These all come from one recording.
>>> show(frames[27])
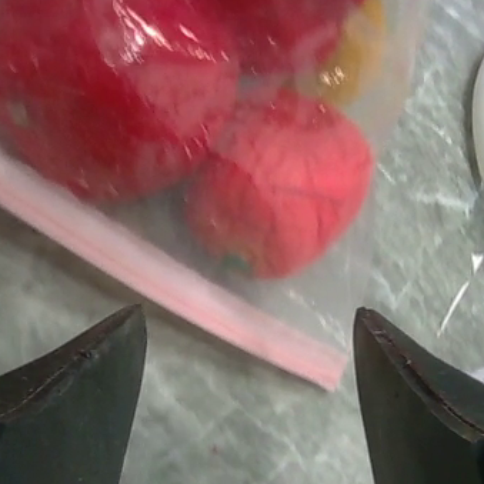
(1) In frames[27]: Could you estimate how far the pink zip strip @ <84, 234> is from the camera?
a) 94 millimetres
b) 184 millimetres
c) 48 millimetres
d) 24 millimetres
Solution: b
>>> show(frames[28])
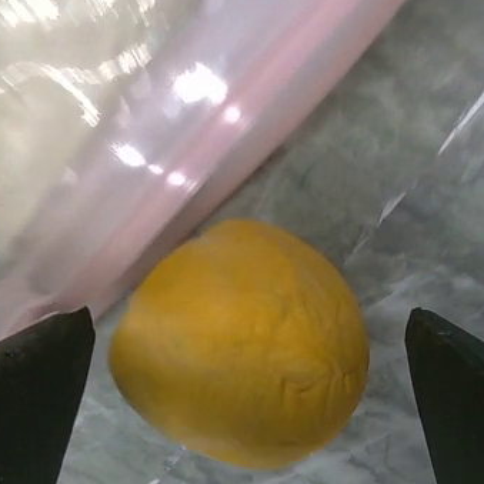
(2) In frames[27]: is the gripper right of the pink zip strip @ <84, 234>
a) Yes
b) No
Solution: a
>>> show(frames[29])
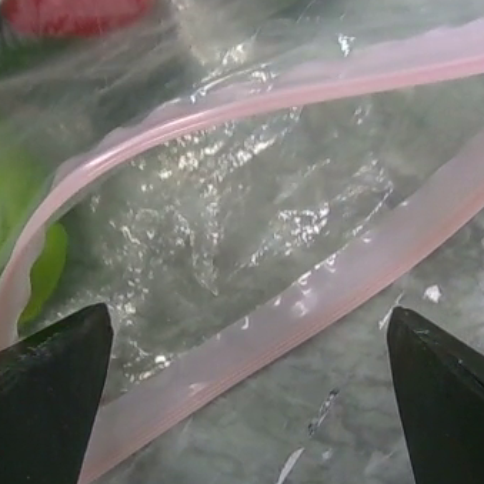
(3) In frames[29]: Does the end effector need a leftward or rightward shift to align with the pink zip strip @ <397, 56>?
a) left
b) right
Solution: b
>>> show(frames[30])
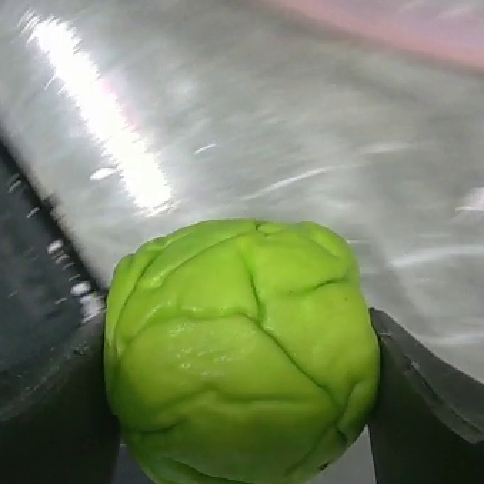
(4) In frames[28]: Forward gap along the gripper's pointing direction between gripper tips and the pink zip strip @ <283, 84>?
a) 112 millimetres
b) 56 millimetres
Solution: b
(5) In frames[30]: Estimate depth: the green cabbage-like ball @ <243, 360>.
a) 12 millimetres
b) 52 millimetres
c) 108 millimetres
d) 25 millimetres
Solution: c
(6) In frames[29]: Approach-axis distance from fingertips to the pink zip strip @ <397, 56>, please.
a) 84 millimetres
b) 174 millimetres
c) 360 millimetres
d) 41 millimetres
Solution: a
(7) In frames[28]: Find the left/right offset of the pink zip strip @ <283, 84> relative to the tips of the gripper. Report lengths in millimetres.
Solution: 10 millimetres right.
